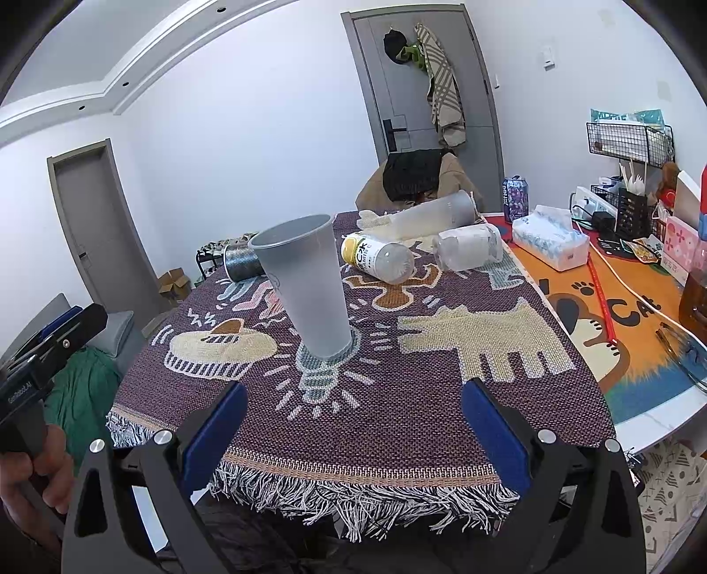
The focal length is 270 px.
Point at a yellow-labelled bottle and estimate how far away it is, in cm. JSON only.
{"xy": [375, 255], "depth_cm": 39.9}
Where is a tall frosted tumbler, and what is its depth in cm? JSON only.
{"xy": [432, 214], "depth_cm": 55.2}
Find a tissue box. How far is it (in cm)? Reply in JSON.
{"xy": [548, 240], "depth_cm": 35.4}
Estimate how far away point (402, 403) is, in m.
0.235
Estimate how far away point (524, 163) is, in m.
1.203
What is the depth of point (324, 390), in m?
0.269
